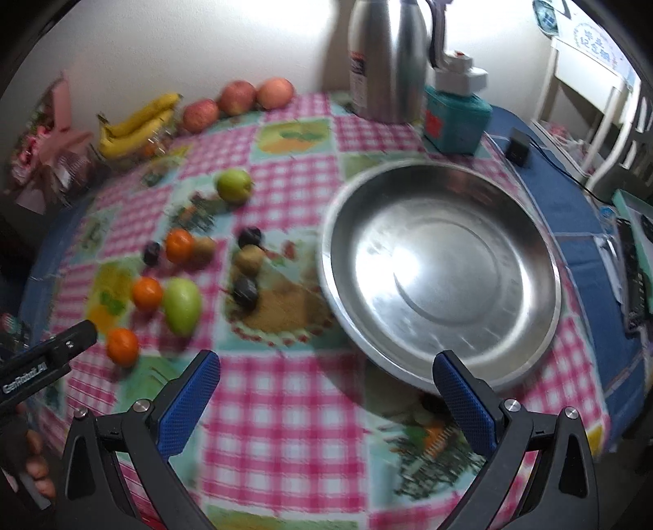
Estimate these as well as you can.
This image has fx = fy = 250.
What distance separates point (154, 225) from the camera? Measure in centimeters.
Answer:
27.4
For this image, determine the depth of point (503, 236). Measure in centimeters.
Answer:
21.4
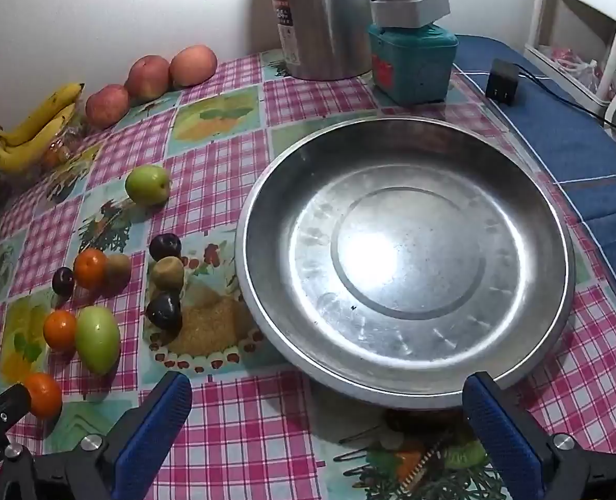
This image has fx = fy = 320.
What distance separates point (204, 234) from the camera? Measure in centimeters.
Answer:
25.2
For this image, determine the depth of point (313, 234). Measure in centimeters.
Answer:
23.5
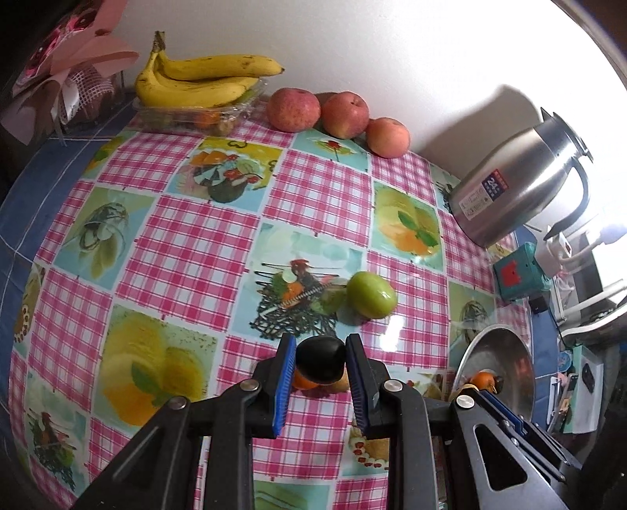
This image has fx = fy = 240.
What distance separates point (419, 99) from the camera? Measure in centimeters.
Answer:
29.0
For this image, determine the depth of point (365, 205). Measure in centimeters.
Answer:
28.5
